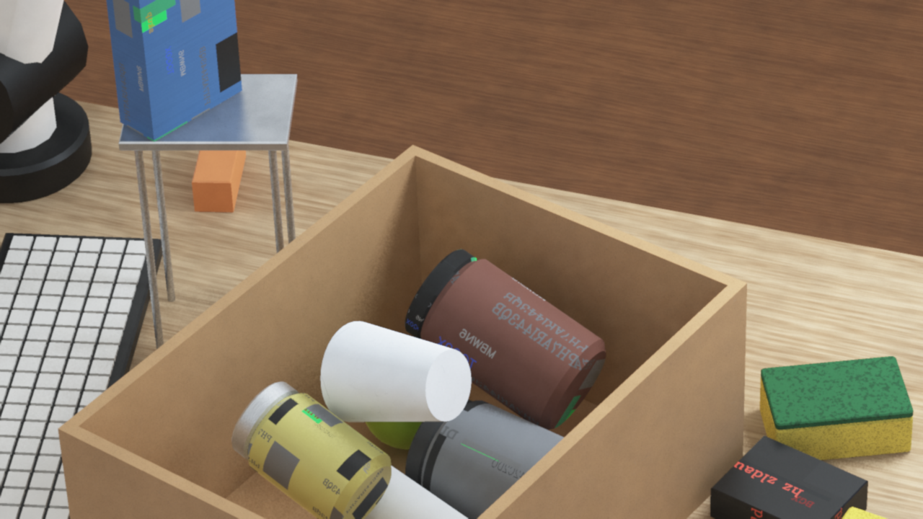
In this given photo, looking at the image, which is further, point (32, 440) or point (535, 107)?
point (535, 107)

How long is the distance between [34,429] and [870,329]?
65.0 cm

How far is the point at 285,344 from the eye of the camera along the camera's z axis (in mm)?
2517

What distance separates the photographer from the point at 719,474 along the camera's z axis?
2.514 metres

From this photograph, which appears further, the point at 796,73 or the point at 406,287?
the point at 796,73

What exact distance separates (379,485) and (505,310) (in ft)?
0.565

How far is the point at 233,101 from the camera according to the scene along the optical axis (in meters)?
2.563

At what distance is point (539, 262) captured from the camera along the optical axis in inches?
100.36

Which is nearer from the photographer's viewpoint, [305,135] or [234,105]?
[234,105]

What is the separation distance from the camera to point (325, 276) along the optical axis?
2.529 meters

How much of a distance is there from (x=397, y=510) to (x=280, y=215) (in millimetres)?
285

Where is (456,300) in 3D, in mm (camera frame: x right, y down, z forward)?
(-3, 29, 2469)

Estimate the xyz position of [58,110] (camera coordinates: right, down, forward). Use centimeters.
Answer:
(-33.9, -12.5, 287.0)

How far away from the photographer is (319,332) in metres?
2.549

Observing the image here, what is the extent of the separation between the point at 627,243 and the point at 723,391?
127 millimetres

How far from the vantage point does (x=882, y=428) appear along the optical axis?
8.286 ft

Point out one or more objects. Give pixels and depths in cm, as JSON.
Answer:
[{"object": "keyboard", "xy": [60, 350], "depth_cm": 264.5}, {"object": "jar", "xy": [311, 454], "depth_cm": 235.6}]

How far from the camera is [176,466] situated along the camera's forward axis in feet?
8.052
